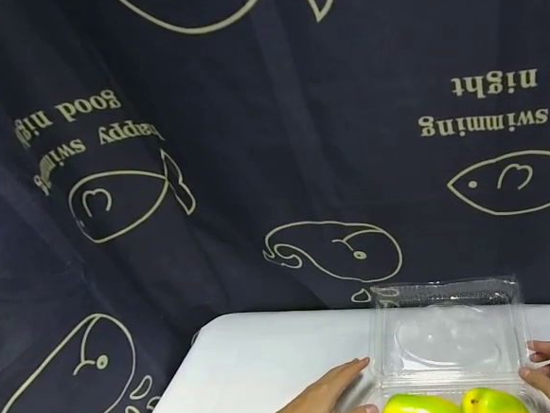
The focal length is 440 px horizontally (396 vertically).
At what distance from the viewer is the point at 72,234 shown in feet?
2.117

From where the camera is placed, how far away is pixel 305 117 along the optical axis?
0.532 metres

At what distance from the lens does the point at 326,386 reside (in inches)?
21.02

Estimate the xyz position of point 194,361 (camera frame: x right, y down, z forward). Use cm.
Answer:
(-13.5, 29.2, 77.9)

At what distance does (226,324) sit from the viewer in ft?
2.742

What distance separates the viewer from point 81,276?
0.607 metres

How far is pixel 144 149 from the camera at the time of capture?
0.733 m

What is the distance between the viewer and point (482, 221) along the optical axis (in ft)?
1.810

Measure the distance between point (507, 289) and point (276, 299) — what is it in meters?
0.405

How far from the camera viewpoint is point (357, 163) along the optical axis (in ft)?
1.803

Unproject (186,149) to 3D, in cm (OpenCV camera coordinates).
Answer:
(-11.2, -8.2, 66.5)

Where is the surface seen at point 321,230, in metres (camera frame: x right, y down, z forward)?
(0.065, 0.038, 0.645)

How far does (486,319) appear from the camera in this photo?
601mm
